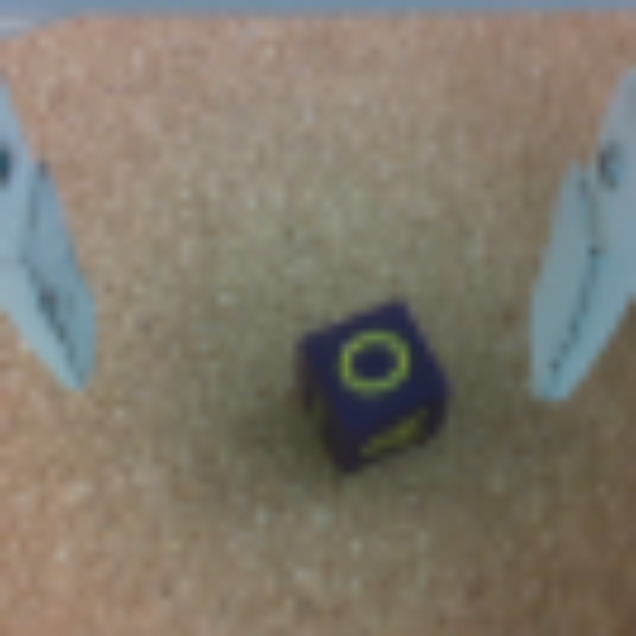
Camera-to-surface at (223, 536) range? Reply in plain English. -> The camera is 30.4 centimeters from the surface at (223, 536).
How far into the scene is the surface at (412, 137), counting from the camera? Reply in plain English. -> It's 38.6 centimeters away.
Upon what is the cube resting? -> The cube is resting on a speckled tan surface.
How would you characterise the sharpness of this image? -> The image is blurry and appears to be of low resolution.
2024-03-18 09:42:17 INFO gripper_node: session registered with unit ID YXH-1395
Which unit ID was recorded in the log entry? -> YXH-1395
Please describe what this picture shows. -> A dark purple cube with yellow-green markings rests on a speckled tan surface, with two pale blue gripper jaws visible at the left and right edges.
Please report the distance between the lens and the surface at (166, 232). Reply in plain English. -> The surface at (166, 232) sits about 36.1 centimeters away.
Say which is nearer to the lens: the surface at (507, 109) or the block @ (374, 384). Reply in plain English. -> The block @ (374, 384), I think.
